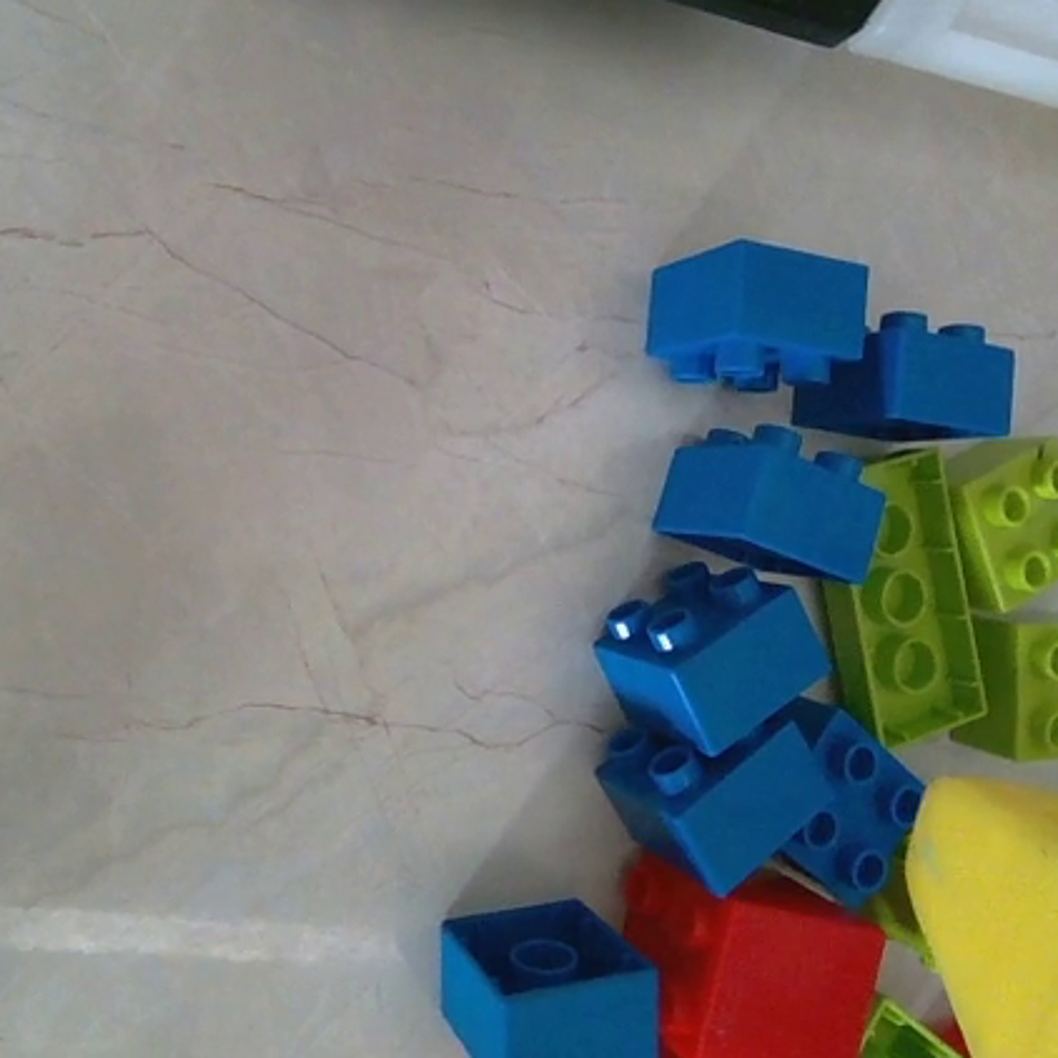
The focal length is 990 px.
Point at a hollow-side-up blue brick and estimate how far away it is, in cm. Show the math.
Location: (545, 984)
Edge pixels: (439, 980), (658, 980)
Span in the image = 658 − 439 = 219 px
Actual span ≈ 4.3 cm
Distance = focal length × actual span ÷ span in the image = 990 × 4.3 ÷ 219 = 19.4 cm
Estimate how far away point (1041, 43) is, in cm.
20.9
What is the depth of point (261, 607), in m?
0.19
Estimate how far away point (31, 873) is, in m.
0.17
